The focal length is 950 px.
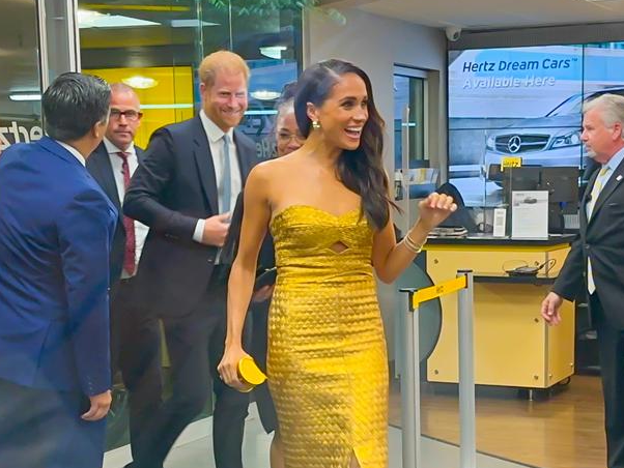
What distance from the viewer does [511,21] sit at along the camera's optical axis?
309 inches

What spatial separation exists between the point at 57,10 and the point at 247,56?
6.05 ft

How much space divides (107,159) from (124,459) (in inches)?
42.6

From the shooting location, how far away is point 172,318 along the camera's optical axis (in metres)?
3.18

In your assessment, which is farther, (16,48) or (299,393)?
(16,48)

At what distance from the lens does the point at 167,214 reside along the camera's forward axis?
2988 mm

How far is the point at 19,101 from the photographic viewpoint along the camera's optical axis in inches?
120

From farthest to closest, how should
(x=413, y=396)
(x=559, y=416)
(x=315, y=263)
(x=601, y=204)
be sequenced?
(x=559, y=416), (x=601, y=204), (x=413, y=396), (x=315, y=263)

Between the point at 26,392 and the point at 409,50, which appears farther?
the point at 409,50

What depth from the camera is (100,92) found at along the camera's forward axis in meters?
2.46

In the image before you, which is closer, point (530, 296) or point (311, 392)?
point (311, 392)

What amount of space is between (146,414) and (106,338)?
97cm

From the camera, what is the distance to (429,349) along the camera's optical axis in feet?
13.6

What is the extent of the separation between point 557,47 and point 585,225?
4724mm

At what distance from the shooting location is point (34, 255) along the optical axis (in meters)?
2.34

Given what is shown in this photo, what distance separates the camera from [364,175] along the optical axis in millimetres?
2339

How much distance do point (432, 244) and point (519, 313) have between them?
647mm

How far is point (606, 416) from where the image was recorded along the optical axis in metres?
3.74

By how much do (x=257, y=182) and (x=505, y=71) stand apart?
21.0ft

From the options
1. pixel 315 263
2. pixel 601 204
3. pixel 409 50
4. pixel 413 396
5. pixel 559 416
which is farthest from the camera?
pixel 409 50

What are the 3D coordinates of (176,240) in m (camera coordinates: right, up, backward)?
(-0.43, -0.02, -3.02)

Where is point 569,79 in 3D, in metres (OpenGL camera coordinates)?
(2.18, 1.31, -8.10)

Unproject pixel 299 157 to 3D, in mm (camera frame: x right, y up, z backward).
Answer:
(-32, 187, -2349)
